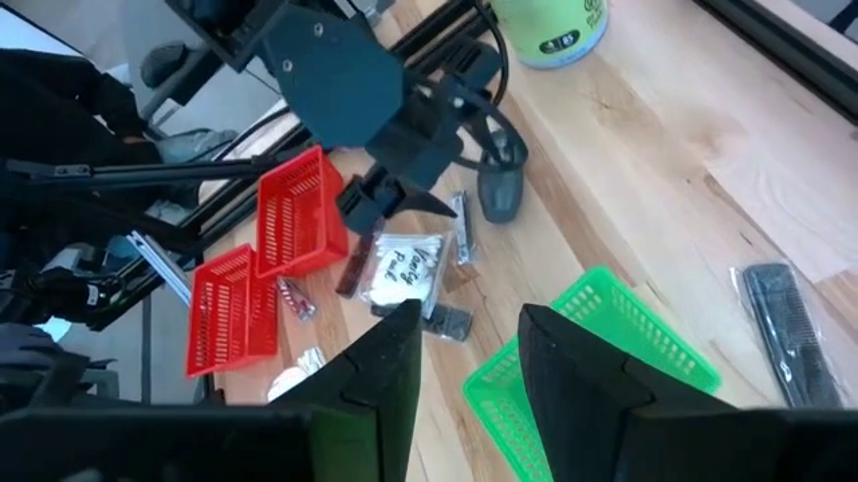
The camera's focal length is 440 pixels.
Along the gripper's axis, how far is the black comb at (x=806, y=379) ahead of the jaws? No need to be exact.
Roughly 0.15 metres.
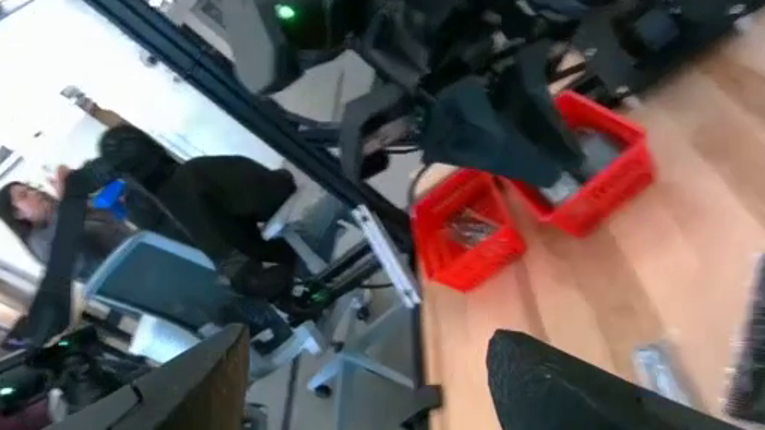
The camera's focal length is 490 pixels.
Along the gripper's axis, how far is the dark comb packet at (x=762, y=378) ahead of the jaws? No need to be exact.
Roughly 0.17 metres.
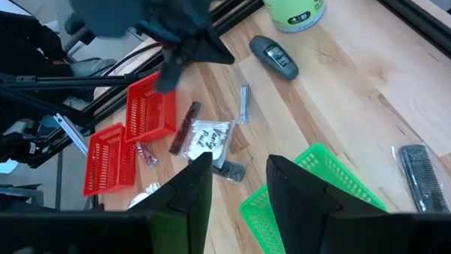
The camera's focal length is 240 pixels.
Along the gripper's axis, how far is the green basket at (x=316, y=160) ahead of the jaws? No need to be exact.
Roughly 0.22 metres.
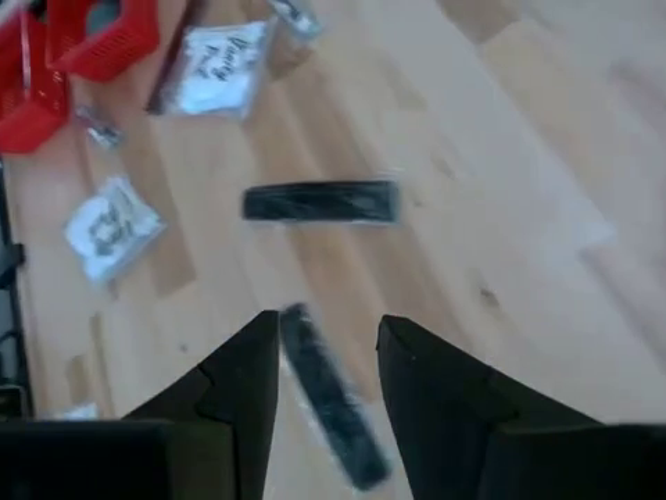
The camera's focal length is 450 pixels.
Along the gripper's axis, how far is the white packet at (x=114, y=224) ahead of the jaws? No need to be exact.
Roughly 0.30 metres.
